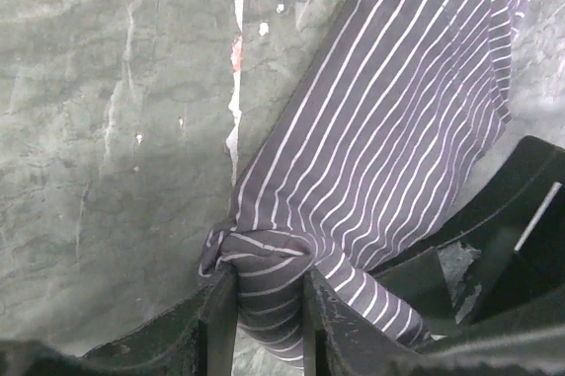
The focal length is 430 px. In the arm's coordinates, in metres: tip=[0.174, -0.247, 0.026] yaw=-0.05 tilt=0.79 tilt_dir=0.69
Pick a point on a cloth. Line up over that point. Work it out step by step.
Cloth: at (394, 116)
Spot straight below the gripper: (269, 270)
Gap right in the image ≈ 0.065 m
Gap up in the image ≈ 0.047 m
Image right, in the arm's axes = (cos(yaw), sin(yaw)) = (cos(-0.05), sin(-0.05)) = (0.999, -0.050)
Image up, in the arm's axes = (-sin(yaw), cos(yaw)) = (0.050, 0.999)
Move = gap right × image right + gap up × image up = 0.065 × (0.999, -0.050) + 0.047 × (0.050, 0.999) = (0.067, 0.044) m
New position = tip + move = (0.174, -0.247) + (0.067, 0.044) = (0.241, -0.203) m
Distance to move = √(0.067² + 0.044²) = 0.080 m
Lined up before the move (within 0.02 m)? 0.080 ≥ 0.02, so no
